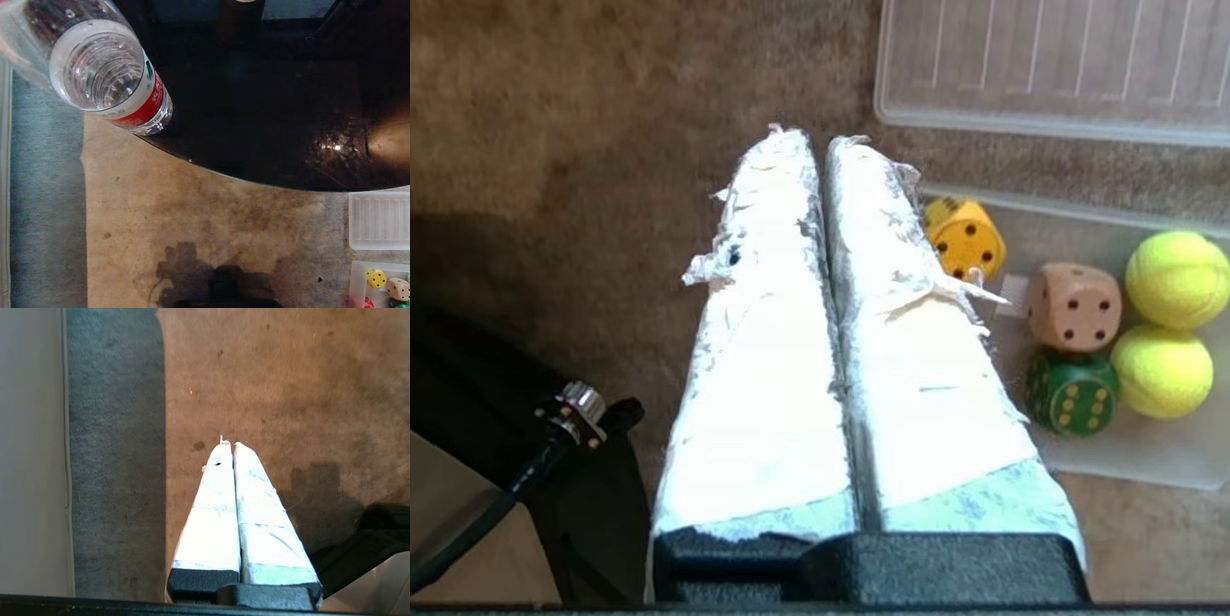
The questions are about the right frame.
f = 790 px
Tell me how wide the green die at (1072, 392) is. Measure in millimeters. Looks like 61 millimeters.
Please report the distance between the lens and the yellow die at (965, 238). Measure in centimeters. About 51.4 centimeters from the camera.
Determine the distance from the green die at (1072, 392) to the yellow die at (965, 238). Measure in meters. Just about 0.140 meters.
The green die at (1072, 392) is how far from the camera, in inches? It's about 21.5 inches away.
